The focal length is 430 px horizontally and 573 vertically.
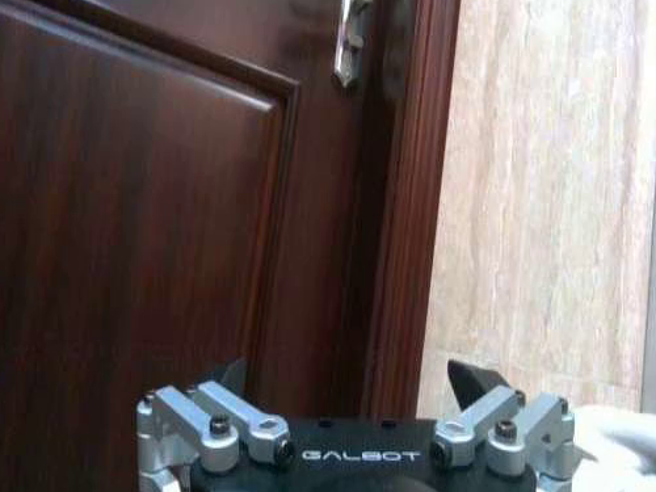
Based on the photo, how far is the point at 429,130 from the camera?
603 mm

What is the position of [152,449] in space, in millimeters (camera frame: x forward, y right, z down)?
(156, -64, 56)

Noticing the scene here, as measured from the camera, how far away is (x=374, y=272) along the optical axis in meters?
0.61

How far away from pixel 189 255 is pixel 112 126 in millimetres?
168

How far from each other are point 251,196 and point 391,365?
0.28m

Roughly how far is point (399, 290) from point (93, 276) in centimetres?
41.3

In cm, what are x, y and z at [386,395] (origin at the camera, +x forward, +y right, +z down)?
(57.4, 8.0, 15.1)

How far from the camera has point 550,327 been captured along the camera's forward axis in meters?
0.70

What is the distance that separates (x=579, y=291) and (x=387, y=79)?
426mm

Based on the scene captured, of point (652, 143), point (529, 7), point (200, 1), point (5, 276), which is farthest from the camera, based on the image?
point (652, 143)

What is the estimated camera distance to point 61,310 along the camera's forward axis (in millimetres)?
554

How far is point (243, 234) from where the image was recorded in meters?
0.63

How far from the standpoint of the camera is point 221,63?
0.62m

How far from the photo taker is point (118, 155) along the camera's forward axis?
22.74 inches

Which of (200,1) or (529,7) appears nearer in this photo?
(200,1)

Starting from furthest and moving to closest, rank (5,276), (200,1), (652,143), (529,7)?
(652,143)
(529,7)
(200,1)
(5,276)

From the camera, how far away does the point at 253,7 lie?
64.1 centimetres

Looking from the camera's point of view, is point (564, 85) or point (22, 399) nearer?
point (22, 399)

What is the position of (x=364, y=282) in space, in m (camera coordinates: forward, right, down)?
(0.631, 0.055, 0.041)

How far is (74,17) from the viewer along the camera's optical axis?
0.56 meters

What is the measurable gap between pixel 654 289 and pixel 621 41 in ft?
1.16

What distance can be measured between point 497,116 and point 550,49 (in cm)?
15.4

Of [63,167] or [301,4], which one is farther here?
[301,4]
